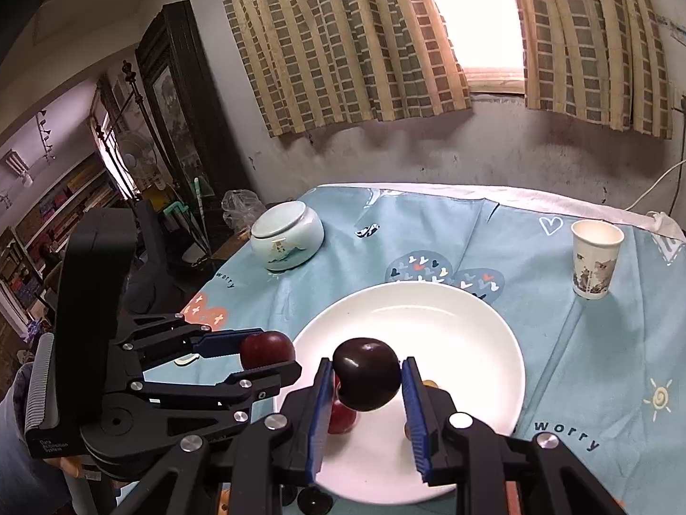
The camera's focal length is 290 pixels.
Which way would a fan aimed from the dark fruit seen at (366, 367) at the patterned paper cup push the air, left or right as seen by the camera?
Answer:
Right.
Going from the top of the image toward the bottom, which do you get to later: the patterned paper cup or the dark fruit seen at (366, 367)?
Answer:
The dark fruit.
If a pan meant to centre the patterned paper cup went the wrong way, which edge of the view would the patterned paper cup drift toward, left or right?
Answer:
Right.
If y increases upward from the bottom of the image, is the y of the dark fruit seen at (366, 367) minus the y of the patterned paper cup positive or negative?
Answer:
Negative.
